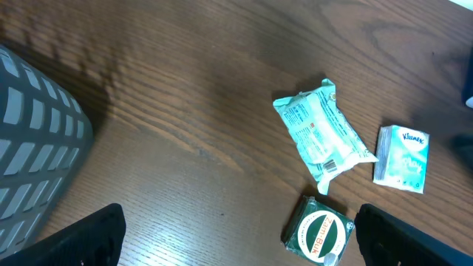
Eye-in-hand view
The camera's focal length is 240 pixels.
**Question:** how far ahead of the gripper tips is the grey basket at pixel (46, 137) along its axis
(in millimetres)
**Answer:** 89

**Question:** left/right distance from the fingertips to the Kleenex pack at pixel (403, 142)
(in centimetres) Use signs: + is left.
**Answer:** -19.9

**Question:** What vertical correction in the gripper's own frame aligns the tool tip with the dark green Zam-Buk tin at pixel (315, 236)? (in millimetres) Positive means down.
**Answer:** 149

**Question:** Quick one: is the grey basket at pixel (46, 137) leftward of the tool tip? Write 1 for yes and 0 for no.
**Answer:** 1

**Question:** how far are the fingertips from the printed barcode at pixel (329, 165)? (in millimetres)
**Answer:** 206

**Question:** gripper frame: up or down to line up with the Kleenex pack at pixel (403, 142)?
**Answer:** down

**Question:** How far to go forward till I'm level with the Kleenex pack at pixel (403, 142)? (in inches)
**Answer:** 7.2

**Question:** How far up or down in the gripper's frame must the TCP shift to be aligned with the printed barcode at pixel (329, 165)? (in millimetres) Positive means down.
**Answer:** 81

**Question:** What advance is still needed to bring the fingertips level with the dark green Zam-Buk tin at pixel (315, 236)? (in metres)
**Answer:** 0.118

